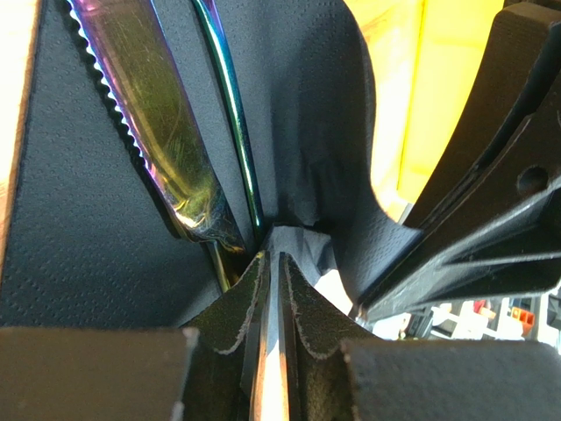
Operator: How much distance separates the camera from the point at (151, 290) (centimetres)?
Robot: I'd estimate 10.9 centimetres.
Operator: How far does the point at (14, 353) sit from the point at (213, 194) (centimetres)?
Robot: About 8.6 centimetres.
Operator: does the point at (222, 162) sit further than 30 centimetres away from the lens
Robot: no
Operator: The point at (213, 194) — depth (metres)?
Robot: The depth is 0.116 metres.
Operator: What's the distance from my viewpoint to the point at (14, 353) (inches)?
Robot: 1.2 inches from the camera.
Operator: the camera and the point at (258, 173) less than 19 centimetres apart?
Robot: yes
